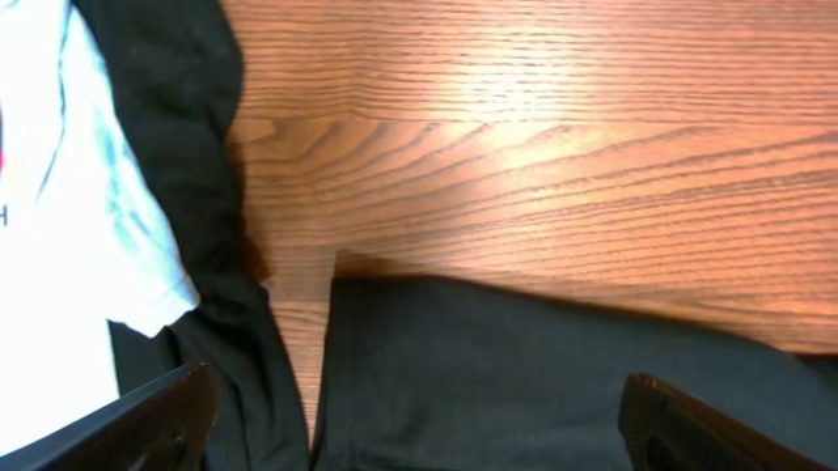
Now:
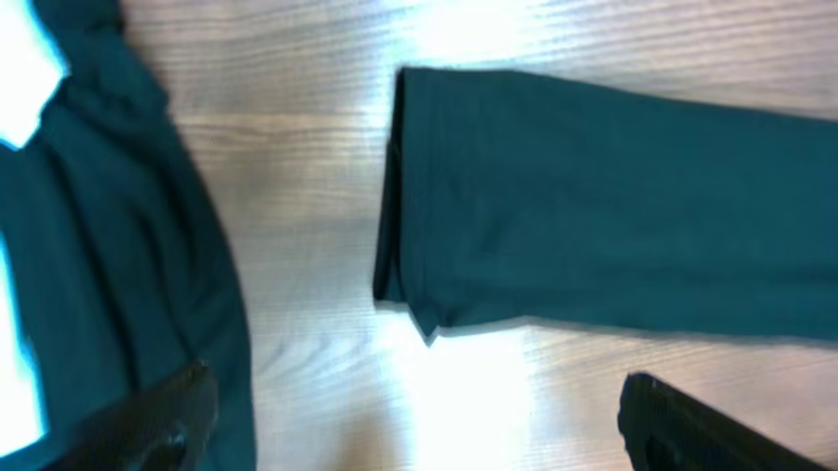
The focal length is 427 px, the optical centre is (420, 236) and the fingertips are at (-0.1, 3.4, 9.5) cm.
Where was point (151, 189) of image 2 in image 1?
[244, 367]
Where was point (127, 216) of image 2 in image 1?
[223, 384]
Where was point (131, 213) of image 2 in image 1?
[226, 383]
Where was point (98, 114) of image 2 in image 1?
[214, 316]
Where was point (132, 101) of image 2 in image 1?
[241, 303]
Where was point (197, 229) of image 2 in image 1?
[277, 392]
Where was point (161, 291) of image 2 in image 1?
[243, 440]
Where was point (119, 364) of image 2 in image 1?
out of view
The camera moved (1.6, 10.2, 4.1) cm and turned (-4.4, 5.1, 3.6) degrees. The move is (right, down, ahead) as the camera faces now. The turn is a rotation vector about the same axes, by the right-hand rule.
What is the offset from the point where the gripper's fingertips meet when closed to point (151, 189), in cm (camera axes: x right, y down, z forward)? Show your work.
Same point in image 1: (244, 367)
Lens distortion: small
Without the rotation = (244, 367) rotated by (4.4, -5.1, -3.6) degrees = (210, 349)
Parallax in y = 349 - 189 = 160 px
Pixels from centre = 349 - 236 = 113 px
Depth = (focal length * move down - pixels from centre * move ahead) / parallax = (427 * 10.2 - 113 * 4.1) / 160 = (4355.4 - 463.3) / 160 = 3892.1 / 160 = 24.3 cm
Right of the camera ~ -15.5 cm
Down from the camera ~ -2.8 cm
Offset = (right, down, depth) - fingertips = (-15.5, -2.8, 24.3) - (-0.1, 3.4, 9.5) = (-15.4, -6.2, 14.8) cm
Is that point where the fingertips would close? no
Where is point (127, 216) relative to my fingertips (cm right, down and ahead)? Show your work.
Same point in image 1: (223, 384)
Lens distortion: small
Without the rotation = (223, 384) rotated by (4.4, -5.1, -3.6) degrees = (190, 367)
Parallax in y = 367 - 216 = 151 px
Pixels from centre = 367 - 236 = 131 px
Depth = (focal length * move down - pixels from centre * move ahead) / parallax = (427 * 10.2 - 131 * 4.1) / 151 = (4355.4 - 537.1) / 151 = 3818.3 / 151 = 25.3 cm
Right of the camera ~ -17.6 cm
Down from the camera ~ -1.2 cm
Offset = (right, down, depth) - fingertips = (-17.6, -1.2, 25.3) - (-0.1, 3.4, 9.5) = (-17.5, -4.6, 15.8) cm
Is that point where the fingertips would close? no
